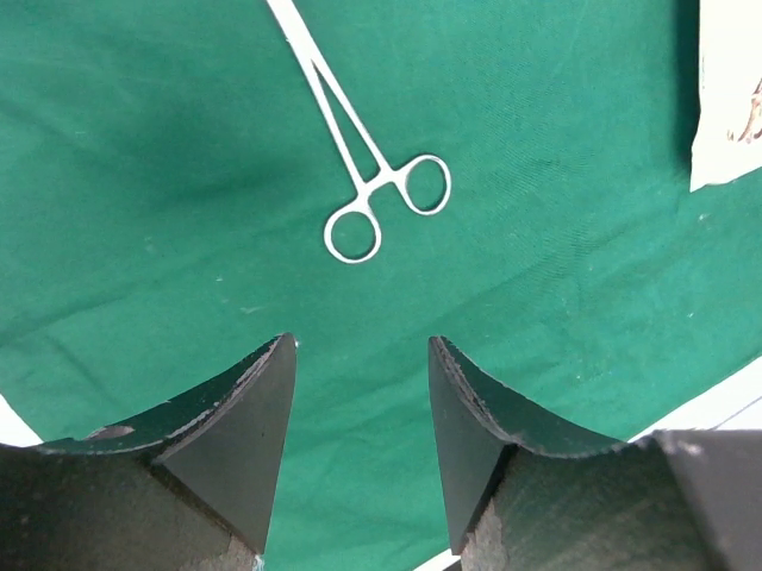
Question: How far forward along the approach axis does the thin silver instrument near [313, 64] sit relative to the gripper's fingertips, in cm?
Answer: 11.5 centimeters

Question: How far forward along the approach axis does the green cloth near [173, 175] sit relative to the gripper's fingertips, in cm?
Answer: 7.6 centimeters

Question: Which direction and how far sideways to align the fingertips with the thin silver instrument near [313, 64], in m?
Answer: Left 0.024 meters

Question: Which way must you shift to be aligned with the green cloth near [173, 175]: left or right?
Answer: Left

